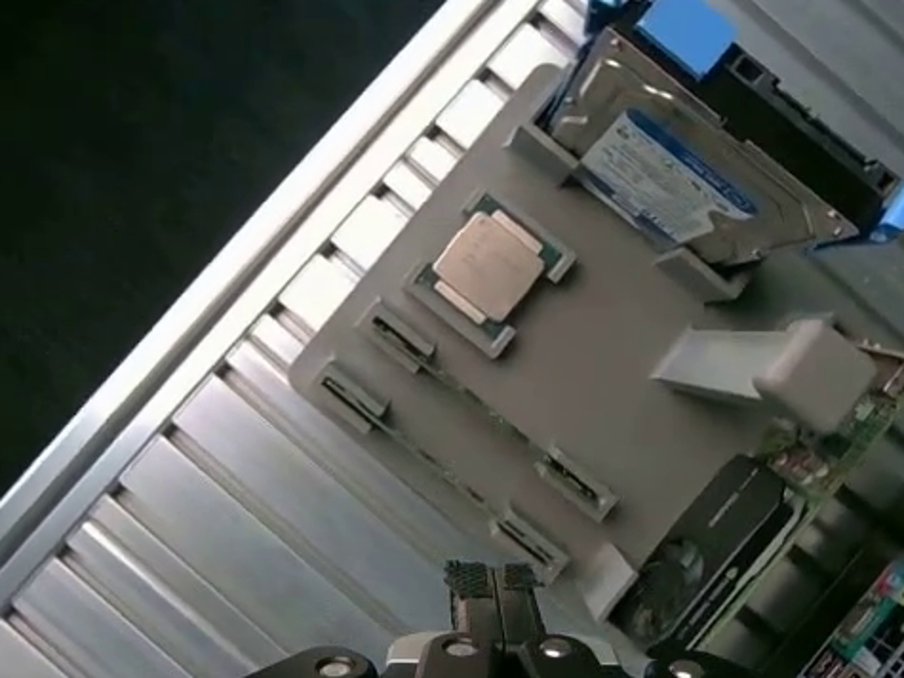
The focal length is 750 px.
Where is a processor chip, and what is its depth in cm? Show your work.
Location: (488, 265)
Endpoints: (461, 304), (519, 226)
Span in pixels = √((519 - 461)² + (304 - 226)²) = 97 px
Real span ≈ 4.6 cm
Distance from the camera = focal length × real span / span in pixels = 750 × 4.6 / 97 = 35.6 cm
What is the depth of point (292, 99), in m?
1.220
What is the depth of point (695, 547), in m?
0.319
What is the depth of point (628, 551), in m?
0.360
